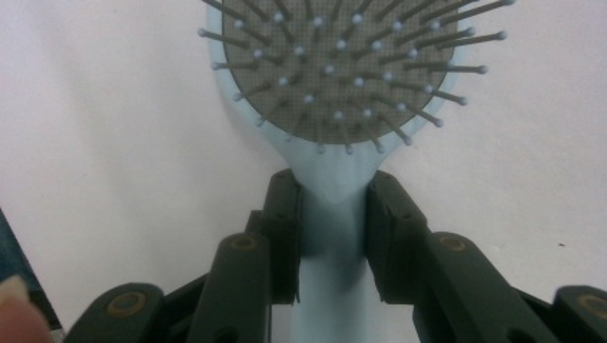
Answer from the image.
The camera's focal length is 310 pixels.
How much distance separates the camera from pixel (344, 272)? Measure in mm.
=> 92 mm
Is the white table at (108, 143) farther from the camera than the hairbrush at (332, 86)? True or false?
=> true
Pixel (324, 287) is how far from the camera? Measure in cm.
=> 9 cm
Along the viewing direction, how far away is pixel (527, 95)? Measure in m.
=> 0.11 m
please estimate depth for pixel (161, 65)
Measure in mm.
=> 119 mm
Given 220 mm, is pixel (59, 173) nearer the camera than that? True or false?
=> true
